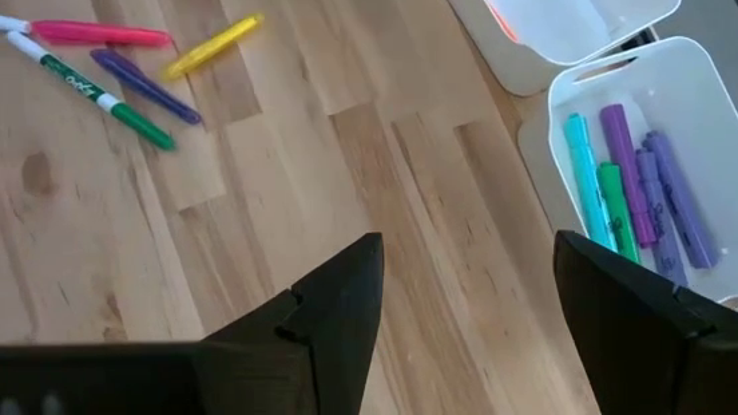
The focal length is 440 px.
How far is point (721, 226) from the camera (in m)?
0.346
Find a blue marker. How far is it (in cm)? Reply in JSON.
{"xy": [595, 216], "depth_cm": 34.0}
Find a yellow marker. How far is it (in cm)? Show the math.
Location: (227, 38)
Opposite edges: (165, 76), (261, 16)
Apparent size = √((261 - 165)² + (76 - 16)²) = 113 px
Real size ≈ 8.5 cm
Distance from the camera = focal length · real size / apparent size = 440 · 8.5 / 113 = 33.1 cm
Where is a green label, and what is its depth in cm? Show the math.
Location: (55, 66)
Opposite edges: (43, 58), (98, 96)
Apparent size = √((98 - 43)² + (96 - 58)²) = 67 px
Real size ≈ 4.8 cm
Distance from the camera = focal length · real size / apparent size = 440 · 4.8 / 67 = 31.5 cm
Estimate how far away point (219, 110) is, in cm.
32.4
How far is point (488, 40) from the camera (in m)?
0.347
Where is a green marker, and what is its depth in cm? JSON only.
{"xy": [94, 93], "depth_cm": 30.3}
